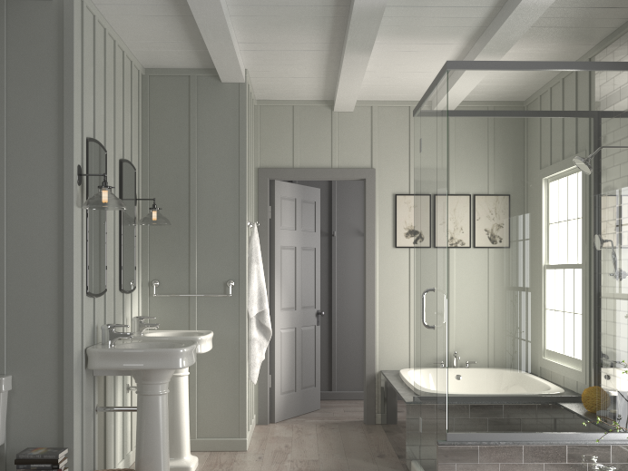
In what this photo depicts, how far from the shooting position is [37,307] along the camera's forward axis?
160 inches

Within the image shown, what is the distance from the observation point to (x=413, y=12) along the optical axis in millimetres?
4616

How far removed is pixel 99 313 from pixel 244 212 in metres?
1.59

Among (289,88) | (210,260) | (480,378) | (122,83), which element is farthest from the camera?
(289,88)

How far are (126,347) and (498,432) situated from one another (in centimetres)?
212

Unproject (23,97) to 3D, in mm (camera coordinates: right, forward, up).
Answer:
(-1475, 4114, 698)

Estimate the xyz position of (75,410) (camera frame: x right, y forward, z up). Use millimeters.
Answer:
(-1216, 4061, -894)

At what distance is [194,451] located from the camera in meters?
5.77

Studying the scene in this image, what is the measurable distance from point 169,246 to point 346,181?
2.83m

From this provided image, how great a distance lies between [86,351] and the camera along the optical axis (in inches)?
167

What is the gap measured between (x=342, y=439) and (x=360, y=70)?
9.17 feet

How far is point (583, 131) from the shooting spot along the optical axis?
405cm

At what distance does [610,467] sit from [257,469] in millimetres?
2330

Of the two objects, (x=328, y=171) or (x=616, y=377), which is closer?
(x=616, y=377)

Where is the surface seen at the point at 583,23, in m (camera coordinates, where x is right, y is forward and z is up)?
(1.60, 4.81, 1.26)

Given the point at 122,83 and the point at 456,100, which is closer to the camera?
the point at 456,100

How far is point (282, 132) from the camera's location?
6.93m

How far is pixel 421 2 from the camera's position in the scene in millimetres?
4456

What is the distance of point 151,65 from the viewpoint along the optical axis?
229 inches

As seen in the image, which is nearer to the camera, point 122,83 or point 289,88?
point 122,83

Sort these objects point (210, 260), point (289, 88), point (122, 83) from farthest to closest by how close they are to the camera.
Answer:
point (289, 88) > point (210, 260) > point (122, 83)

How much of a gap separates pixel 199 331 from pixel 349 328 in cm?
291

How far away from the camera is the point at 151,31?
16.4 ft
